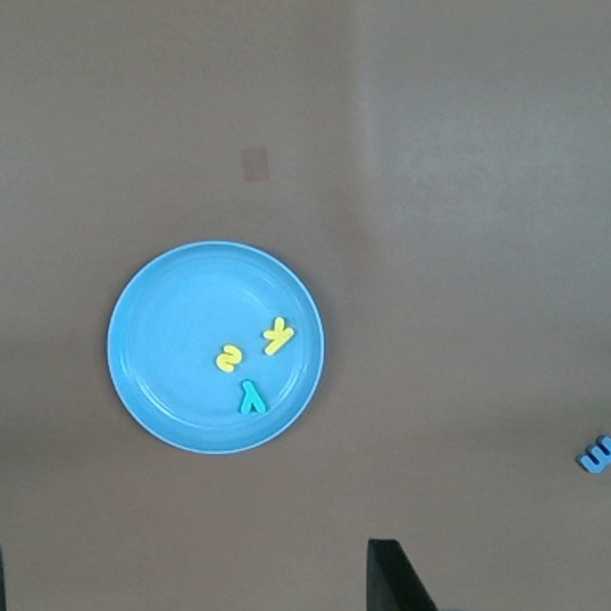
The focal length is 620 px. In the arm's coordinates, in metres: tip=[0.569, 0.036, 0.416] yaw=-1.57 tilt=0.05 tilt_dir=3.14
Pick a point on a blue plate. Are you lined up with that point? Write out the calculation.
Blue plate: pixel (210, 297)
Going straight down, the gripper lands at: (216, 324)
Offset right in the picture ~ -0.006 m
Offset up in the picture ~ 0.026 m
Picture right, in the arm's axes = (cos(yaw), sin(yaw)) = (cos(-1.57), sin(-1.57)) = (0.001, -1.000)
Picture up, in the arm's axes = (-sin(yaw), cos(yaw)) = (1.000, 0.001)
Move = offset right * picture right + offset up * picture up = -0.006 * (0.001, -1.000) + 0.026 * (1.000, 0.001) = (0.026, 0.006) m
Goal = tip + move = (0.569, 0.036) + (0.026, 0.006) = (0.595, 0.042) m
Distance to move = sqrt(0.026**2 + 0.006**2) = 0.027 m
Lined up (within 0.02 m)? 0.027 >= 0.02, so no
